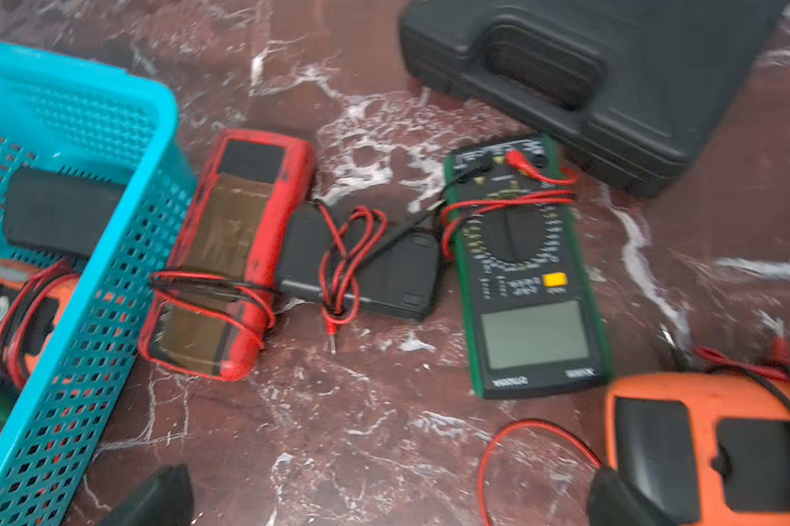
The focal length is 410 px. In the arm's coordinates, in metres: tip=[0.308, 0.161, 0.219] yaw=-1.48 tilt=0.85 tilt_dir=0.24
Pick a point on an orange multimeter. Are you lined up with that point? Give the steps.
Orange multimeter: pixel (704, 440)
Spot straight below the gripper: (434, 448)
Gap right in the picture: about 0.142 m
Gap up in the picture: about 0.008 m
Picture right, in the arm's axes = (cos(yaw), sin(yaw)) = (cos(-1.48), sin(-1.48)) = (0.091, -0.996)
Picture up, in the arm's axes = (-sin(yaw), cos(yaw)) = (0.996, 0.091)
Move = gap right * picture right + gap up * picture up = 0.142 * (0.091, -0.996) + 0.008 * (0.996, 0.091) = (0.021, -0.141) m
New position = tip + move = (0.308, 0.161) + (0.021, -0.141) = (0.329, 0.020) m
Distance to move = sqrt(0.021^2 + (-0.141)^2) = 0.143 m
Lined up (within 0.02 m)? 0.143 >= 0.02, so no
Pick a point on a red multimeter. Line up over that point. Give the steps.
Red multimeter: pixel (211, 315)
Spot straight below the gripper: (434, 448)
Gap right in the picture: about -0.151 m
Gap up in the picture: about 0.081 m
Picture right, in the arm's axes = (cos(yaw), sin(yaw)) = (cos(-1.48), sin(-1.48)) = (0.091, -0.996)
Picture up, in the arm's axes = (-sin(yaw), cos(yaw)) = (0.996, 0.091)
Move = gap right * picture right + gap up * picture up = -0.151 * (0.091, -0.996) + 0.081 * (0.996, 0.091) = (0.067, 0.158) m
New position = tip + move = (0.308, 0.161) + (0.067, 0.158) = (0.375, 0.319) m
Distance to move = sqrt(0.067^2 + 0.158^2) = 0.172 m
Already lined up (within 0.02 m)? 0.172 >= 0.02, so no
